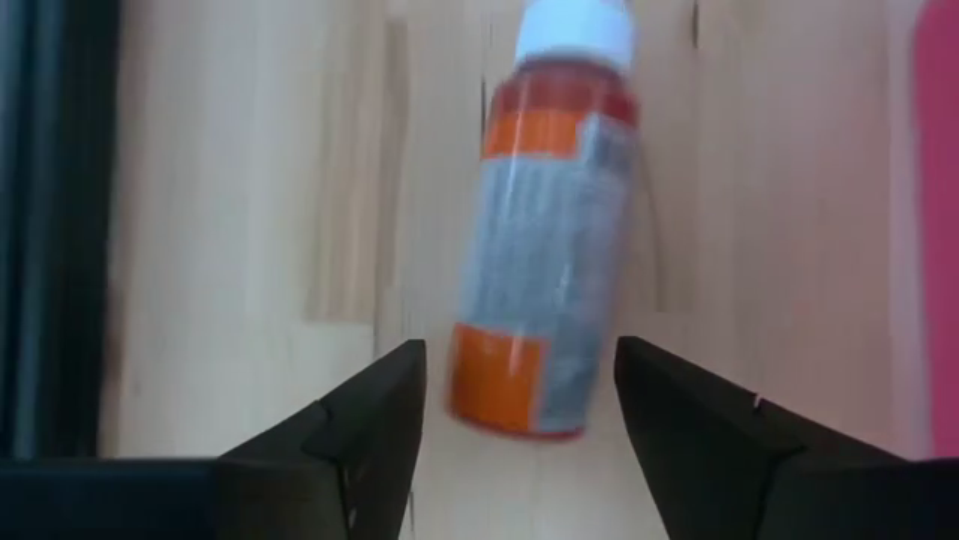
Q1. With y measured upward from the image's bottom edge, which of the bottle at (531, 329) or the white cap at (585, 29) comes first when sorting by y ascending?
A1. the bottle

Q2. With y pointing up, when moving the mouse from the white cap at (585, 29) to the bottle at (531, 329), is the vertical offset negative or positive?
A2. negative

